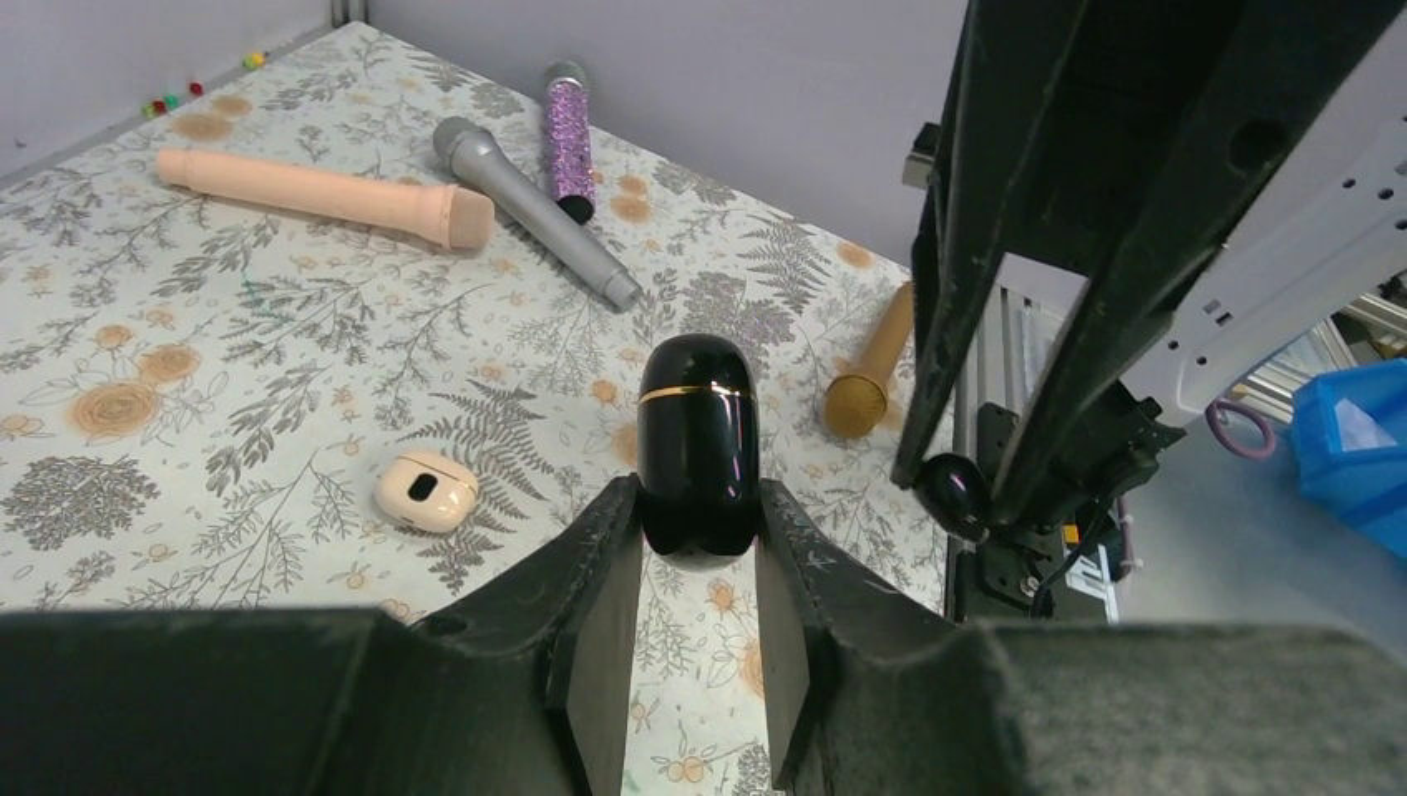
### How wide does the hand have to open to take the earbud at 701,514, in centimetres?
2.1 centimetres.

